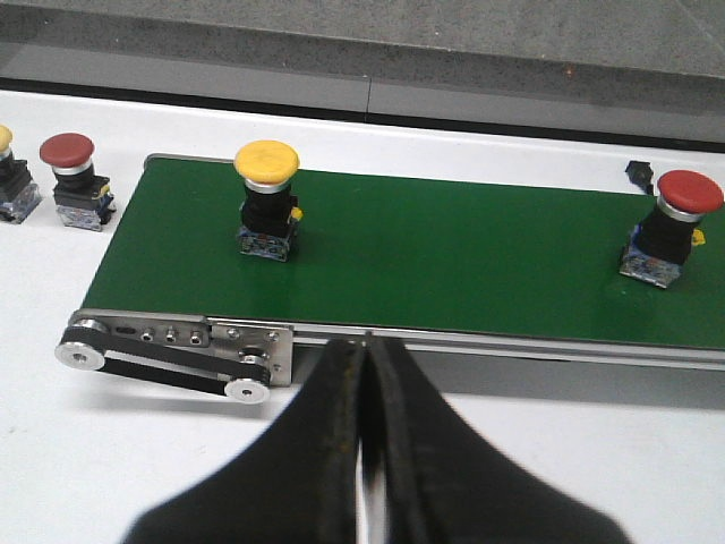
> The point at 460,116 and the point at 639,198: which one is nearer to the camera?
I'd say the point at 639,198.
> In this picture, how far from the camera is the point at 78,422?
Roughly 353 millimeters from the viewpoint.
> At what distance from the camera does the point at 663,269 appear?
It's roughly 377 millimeters from the lens.
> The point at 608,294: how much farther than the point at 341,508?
Around 315 millimeters deeper.
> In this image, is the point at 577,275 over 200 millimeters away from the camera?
yes
